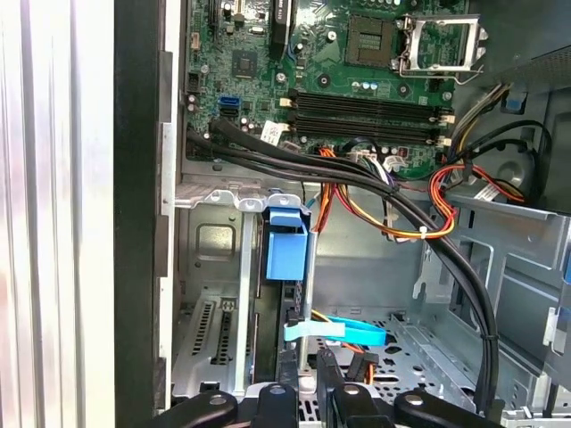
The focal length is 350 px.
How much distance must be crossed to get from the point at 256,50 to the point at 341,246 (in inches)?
7.96

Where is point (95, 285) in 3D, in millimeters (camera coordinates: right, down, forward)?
(-92, 33, 169)

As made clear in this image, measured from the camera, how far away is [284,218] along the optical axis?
18.6 centimetres

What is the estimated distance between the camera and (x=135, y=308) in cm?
17.3

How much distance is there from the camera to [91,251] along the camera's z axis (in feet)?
0.545

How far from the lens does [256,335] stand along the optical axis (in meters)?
0.206

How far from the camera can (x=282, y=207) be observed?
0.194 m

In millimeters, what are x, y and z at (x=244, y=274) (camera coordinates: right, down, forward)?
(-23, 32, 197)

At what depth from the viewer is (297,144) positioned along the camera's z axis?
1.043ft

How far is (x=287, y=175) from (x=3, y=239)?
6.57 inches

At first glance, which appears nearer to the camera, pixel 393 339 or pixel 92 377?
pixel 92 377

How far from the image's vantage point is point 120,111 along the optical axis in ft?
0.517

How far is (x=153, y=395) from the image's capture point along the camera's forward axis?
0.184 metres

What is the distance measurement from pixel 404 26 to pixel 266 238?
24.5 cm

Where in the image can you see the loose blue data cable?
(343, 332)

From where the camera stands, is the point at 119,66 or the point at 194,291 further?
the point at 194,291

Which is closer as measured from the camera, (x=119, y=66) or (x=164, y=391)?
(x=119, y=66)

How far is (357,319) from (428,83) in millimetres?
242
